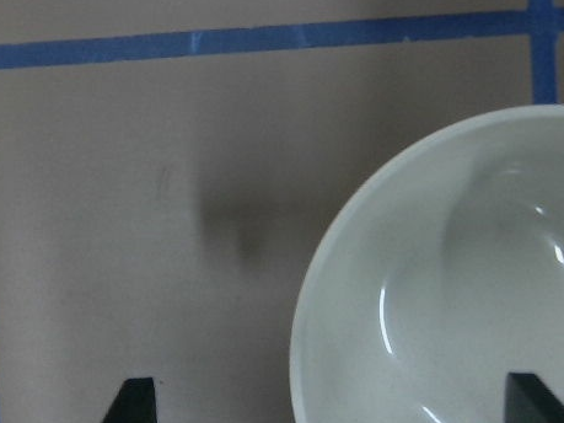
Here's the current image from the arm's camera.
In the plane at right angles to the fingers, the tool must move to align with the bowl seen at (506, 247) by eight centimetres right and two centimetres up.
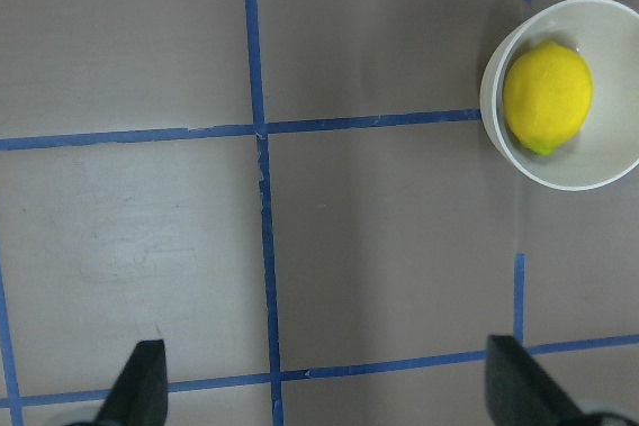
In the plane at right angles to the fingers, the tool must move to align with the lemon seen at (547, 83) by twenty centimetres right and nine centimetres up.
